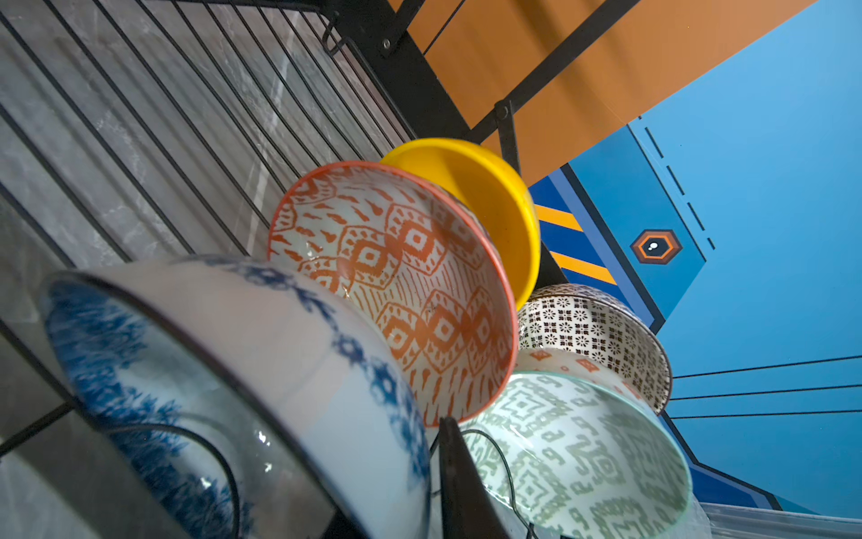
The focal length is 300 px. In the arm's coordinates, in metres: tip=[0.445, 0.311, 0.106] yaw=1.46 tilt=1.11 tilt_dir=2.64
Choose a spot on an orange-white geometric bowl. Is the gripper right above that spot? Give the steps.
Orange-white geometric bowl: at (369, 229)
Where the gripper would land: (312, 438)
Error right in the image ≈ -0.006 m (measured parallel to the ground, though from here the point appears right of the landing spot)
Error up in the image ≈ 0.088 m
Image right, in the arm's axes = (cos(yaw), sin(yaw)) = (cos(1.46), sin(1.46)) = (0.111, 0.994)
Image up, in the arm's axes = (-sin(yaw), cos(yaw)) = (-0.994, 0.111)
Move = error right × image right + error up × image up = -0.006 × (0.111, 0.994) + 0.088 × (-0.994, 0.111) = (-0.088, 0.004) m
Target = tip + move = (0.445, 0.311) + (-0.088, 0.004) = (0.357, 0.315) m
Length of the move = √((-0.088)² + 0.004²) = 0.088 m
Lined up (within 0.02 m)? 0.088 ≥ 0.02, so no
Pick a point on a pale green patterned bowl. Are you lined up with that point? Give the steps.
Pale green patterned bowl: at (597, 463)
Where the gripper would land: (312, 438)
Error right in the image ≈ 0.167 m
Error up in the image ≈ -0.014 m
Image right, in the arm's axes = (cos(yaw), sin(yaw)) = (cos(1.46), sin(1.46)) = (0.111, 0.994)
Image up, in the arm's axes = (-sin(yaw), cos(yaw)) = (-0.994, 0.111)
Move = error right × image right + error up × image up = 0.167 × (0.111, 0.994) + (-0.014) × (-0.994, 0.111) = (0.032, 0.164) m
Target = tip + move = (0.445, 0.311) + (0.032, 0.164) = (0.477, 0.475) m
Length of the move = √(0.032² + 0.164²) = 0.167 m
Lined up (within 0.02 m)? 0.167 ≥ 0.02, so no
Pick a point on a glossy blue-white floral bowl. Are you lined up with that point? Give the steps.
Glossy blue-white floral bowl: at (213, 345)
Where the gripper would land: (312, 438)
Error right in the image ≈ -0.061 m
Error up in the image ≈ 0.009 m
Image right, in the arm's axes = (cos(yaw), sin(yaw)) = (cos(1.46), sin(1.46)) = (0.111, 0.994)
Image up, in the arm's axes = (-sin(yaw), cos(yaw)) = (-0.994, 0.111)
Move = error right × image right + error up × image up = -0.061 × (0.111, 0.994) + 0.009 × (-0.994, 0.111) = (-0.016, -0.060) m
Target = tip + move = (0.445, 0.311) + (-0.016, -0.060) = (0.429, 0.251) m
Length of the move = √((-0.016)² + (-0.060)²) = 0.062 m
Lined up (within 0.02 m)? 0.062 ≥ 0.02, so no
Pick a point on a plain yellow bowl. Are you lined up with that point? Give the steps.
Plain yellow bowl: at (453, 163)
Where the gripper would land: (312, 438)
Error right in the image ≈ 0.015 m
Error up in the image ≈ 0.110 m
Image right, in the arm's axes = (cos(yaw), sin(yaw)) = (cos(1.46), sin(1.46)) = (0.111, 0.994)
Image up, in the arm's axes = (-sin(yaw), cos(yaw)) = (-0.994, 0.111)
Move = error right × image right + error up × image up = 0.015 × (0.111, 0.994) + 0.110 × (-0.994, 0.111) = (-0.108, 0.027) m
Target = tip + move = (0.445, 0.311) + (-0.108, 0.027) = (0.337, 0.338) m
Length of the move = √((-0.108)² + 0.027²) = 0.111 m
Lined up (within 0.02 m)? 0.111 ≥ 0.02, so no
